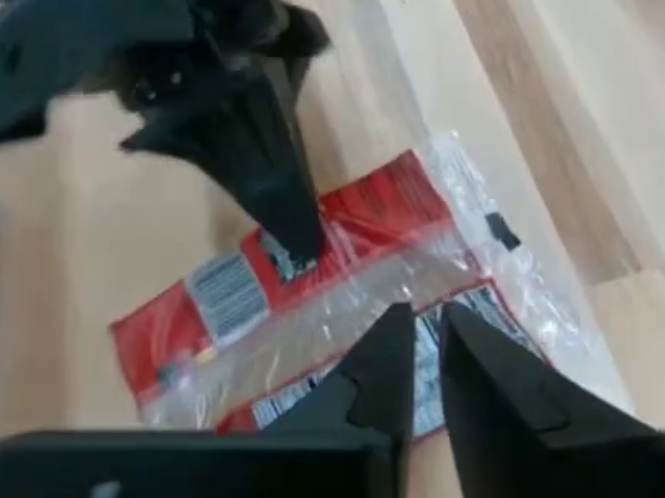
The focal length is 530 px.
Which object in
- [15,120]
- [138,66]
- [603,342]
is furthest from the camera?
[603,342]

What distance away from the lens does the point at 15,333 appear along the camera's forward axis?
30.8 centimetres

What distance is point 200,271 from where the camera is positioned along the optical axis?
28.3cm

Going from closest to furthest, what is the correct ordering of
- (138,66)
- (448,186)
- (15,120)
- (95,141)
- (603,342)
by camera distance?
(15,120), (138,66), (603,342), (448,186), (95,141)

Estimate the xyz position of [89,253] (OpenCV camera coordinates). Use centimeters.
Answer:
(-13.9, 0.3, 31.5)

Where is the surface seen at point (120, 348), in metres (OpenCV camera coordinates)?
(-0.108, 0.051, 0.281)

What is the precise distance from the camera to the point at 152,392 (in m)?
0.27

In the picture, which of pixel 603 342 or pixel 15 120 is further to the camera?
pixel 603 342

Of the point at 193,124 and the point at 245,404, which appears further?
the point at 245,404

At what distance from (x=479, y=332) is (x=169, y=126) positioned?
0.462 ft

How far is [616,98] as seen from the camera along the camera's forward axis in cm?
27.3

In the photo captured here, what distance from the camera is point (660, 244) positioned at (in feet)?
0.79

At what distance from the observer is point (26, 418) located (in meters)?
0.29

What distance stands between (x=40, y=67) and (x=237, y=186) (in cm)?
7.5

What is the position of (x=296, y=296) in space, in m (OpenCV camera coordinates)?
(-0.017, 0.023, 0.265)

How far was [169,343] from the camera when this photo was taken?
0.892 ft

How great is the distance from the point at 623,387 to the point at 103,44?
9.20 inches

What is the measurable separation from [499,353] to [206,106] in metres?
0.14

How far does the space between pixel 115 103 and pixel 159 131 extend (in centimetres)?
19.9

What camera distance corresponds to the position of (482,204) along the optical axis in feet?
0.88

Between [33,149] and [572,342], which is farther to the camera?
[33,149]

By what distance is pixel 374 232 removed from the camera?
0.27 metres
